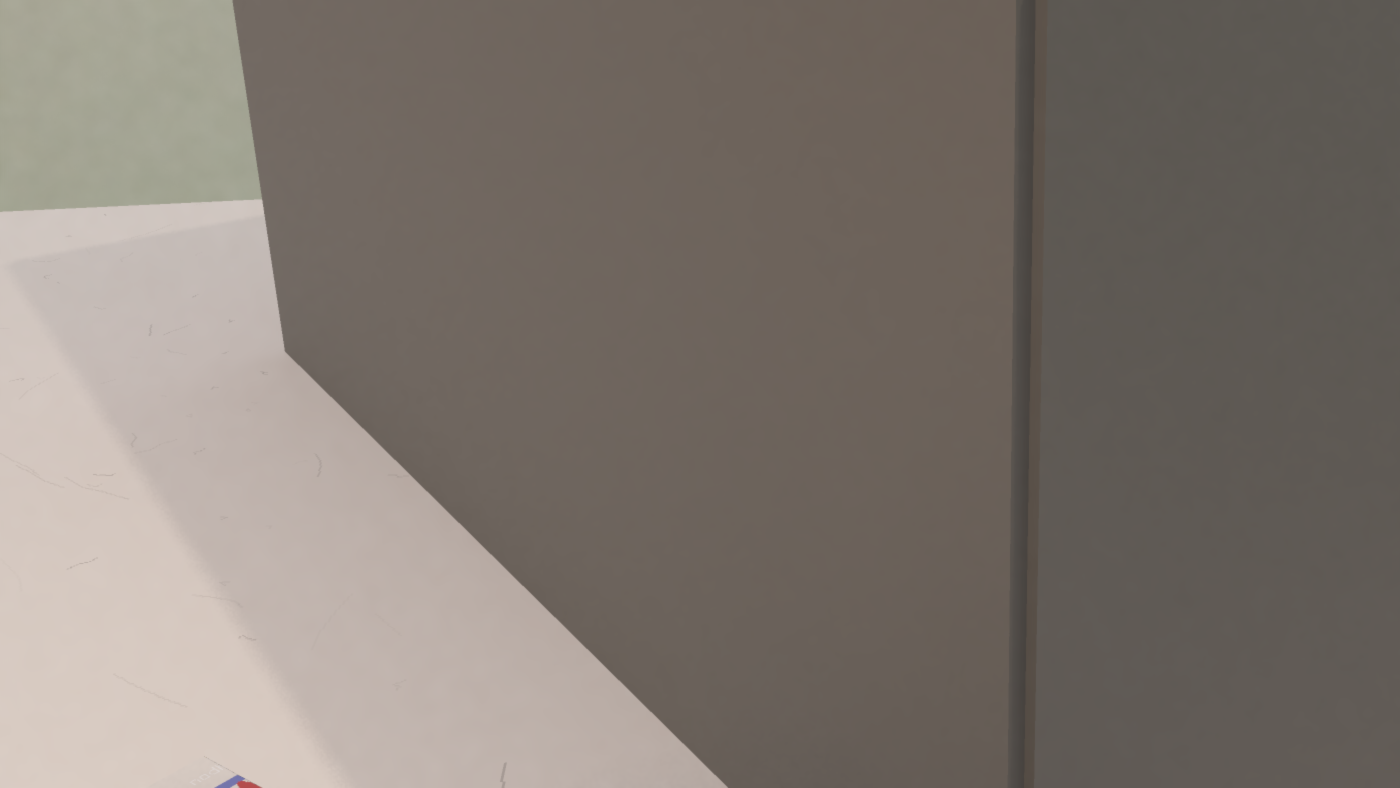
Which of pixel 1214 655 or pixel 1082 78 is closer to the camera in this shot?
pixel 1082 78

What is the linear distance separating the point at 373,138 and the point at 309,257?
0.361 ft

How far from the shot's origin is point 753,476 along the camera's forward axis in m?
0.362

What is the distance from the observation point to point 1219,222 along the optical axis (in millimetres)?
283

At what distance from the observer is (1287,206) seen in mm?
289

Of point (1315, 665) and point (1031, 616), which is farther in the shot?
point (1315, 665)

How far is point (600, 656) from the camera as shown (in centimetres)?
46.4

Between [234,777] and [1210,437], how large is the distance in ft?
0.598

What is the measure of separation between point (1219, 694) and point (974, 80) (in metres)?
0.124

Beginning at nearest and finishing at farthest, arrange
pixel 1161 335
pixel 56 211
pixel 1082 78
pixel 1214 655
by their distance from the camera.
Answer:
pixel 1082 78 → pixel 1161 335 → pixel 1214 655 → pixel 56 211

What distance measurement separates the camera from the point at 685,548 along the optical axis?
400 mm

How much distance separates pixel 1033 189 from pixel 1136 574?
0.072 meters

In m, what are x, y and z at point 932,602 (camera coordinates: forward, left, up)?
(0.311, -0.040, -0.036)

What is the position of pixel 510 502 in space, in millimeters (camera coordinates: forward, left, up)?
(500, 53, -30)

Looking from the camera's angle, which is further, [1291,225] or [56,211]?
[56,211]

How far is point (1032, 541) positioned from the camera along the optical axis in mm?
287

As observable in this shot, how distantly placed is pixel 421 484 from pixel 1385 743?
320 mm

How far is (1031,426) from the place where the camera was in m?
0.280

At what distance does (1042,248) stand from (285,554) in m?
0.326

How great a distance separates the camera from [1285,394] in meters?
0.303

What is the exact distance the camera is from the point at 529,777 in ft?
1.369

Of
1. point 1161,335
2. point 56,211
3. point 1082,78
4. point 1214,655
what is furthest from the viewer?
point 56,211

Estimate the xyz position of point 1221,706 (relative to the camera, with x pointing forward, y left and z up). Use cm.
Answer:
(31.9, -9.3, -5.6)
